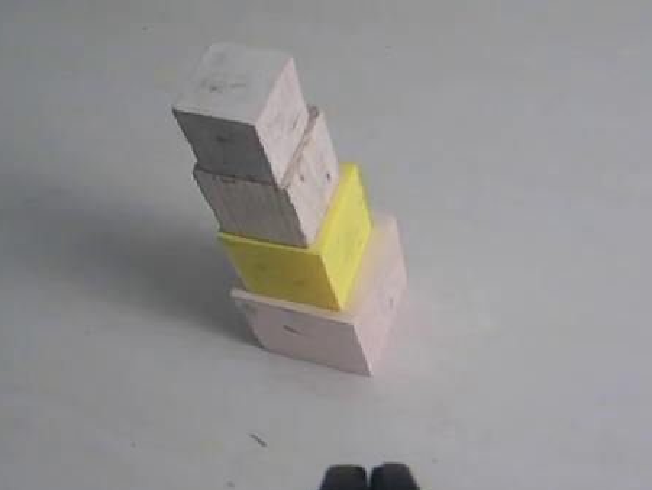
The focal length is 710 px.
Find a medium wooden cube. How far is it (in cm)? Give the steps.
Pixel: (251, 209)
Opposite edges: (219, 222), (336, 163)
Size in pixels = sqrt((336 - 219)^2 + (222 - 163)^2) = 131 px
Actual size ≈ 6.7 cm
Distance from the camera = focal length * actual size / size in pixels = 710 * 6.7 / 131 = 36.3 cm
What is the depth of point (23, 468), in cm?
48.9
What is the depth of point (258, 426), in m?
0.473
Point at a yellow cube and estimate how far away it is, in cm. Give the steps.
Pixel: (315, 276)
Opposite edges: (246, 289), (370, 219)
Size in pixels = sqrt((370 - 246)^2 + (289 - 219)^2) = 142 px
Actual size ≈ 8.3 cm
Distance from the camera = focal length * actual size / size in pixels = 710 * 8.3 / 142 = 41.5 cm
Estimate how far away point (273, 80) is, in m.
0.295
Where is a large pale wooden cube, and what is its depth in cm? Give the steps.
Pixel: (241, 109)
Opposite edges: (228, 176), (252, 48)
Size in pixels = sqrt((252 - 228)^2 + (176 - 48)^2) = 130 px
Actual size ≈ 5.5 cm
Distance from the camera = focal length * actual size / size in pixels = 710 * 5.5 / 130 = 30.0 cm
